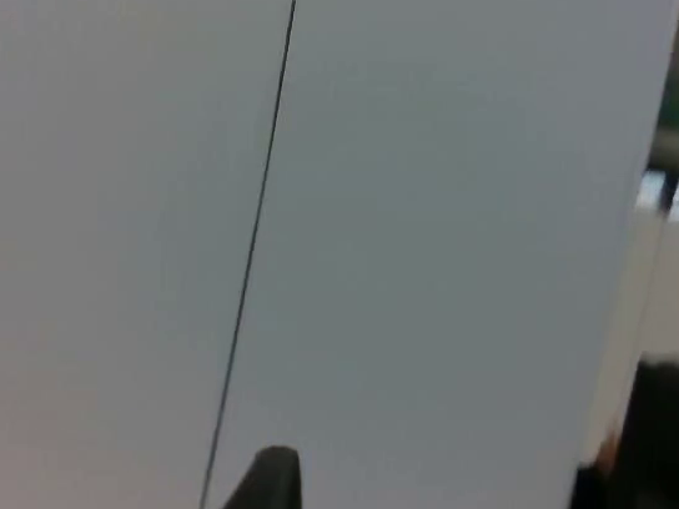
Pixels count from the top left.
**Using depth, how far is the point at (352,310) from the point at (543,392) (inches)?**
Somewhere around 6.8 inches.

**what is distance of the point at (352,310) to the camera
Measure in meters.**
Roughly 0.526 meters from the viewpoint.

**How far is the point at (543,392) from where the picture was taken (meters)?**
Somewhere near 0.582 meters.

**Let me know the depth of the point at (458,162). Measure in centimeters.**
The point at (458,162) sits about 53.4 centimeters away.

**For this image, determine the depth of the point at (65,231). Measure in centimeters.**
Somewhere near 46.3 centimeters.

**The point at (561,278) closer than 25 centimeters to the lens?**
no

